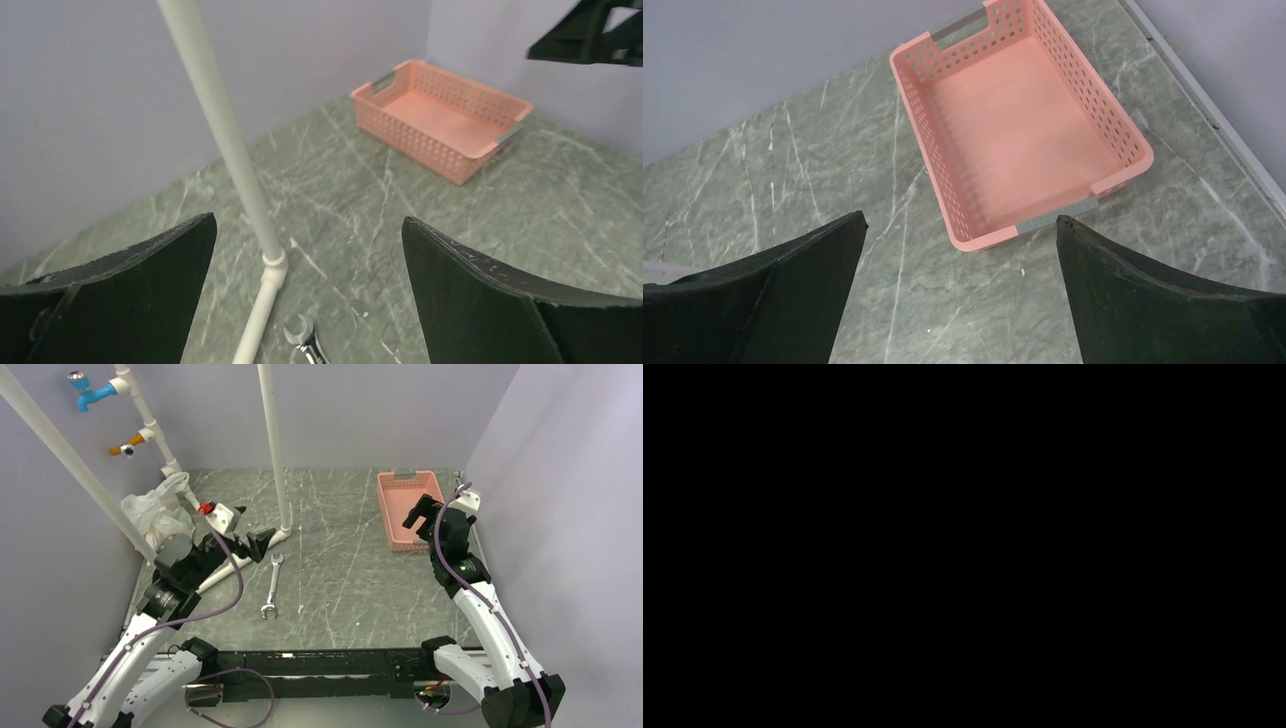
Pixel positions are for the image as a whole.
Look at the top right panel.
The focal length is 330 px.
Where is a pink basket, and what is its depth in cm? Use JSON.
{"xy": [961, 219], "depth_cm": 37.4}
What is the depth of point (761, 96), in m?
0.59
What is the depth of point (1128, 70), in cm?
43.0
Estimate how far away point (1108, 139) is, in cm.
37.7
